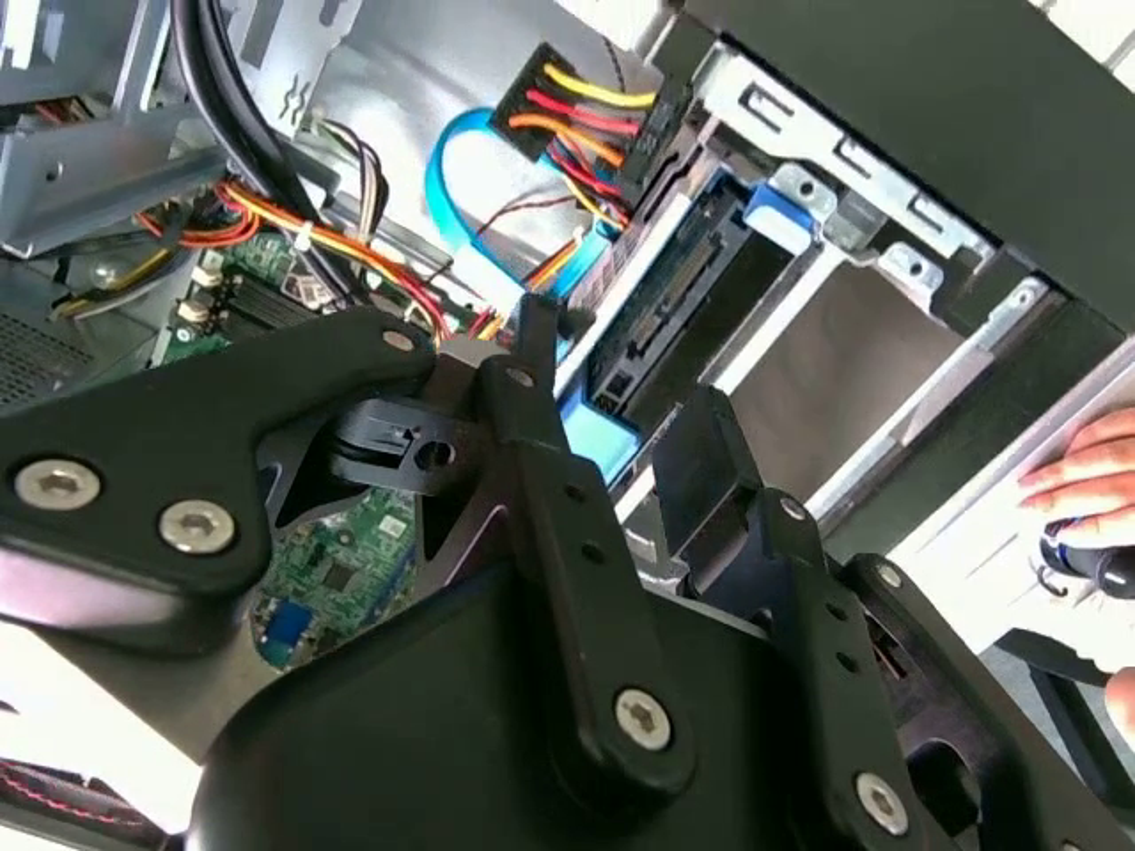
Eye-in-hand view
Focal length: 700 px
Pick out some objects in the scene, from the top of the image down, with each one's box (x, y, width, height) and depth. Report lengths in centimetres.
1. black cable: [170, 0, 199, 303], 20.3 cm
2. black cable: [32, 229, 122, 32], 31.0 cm
3. green circuit board: [220, 232, 74, 53], 32.7 cm

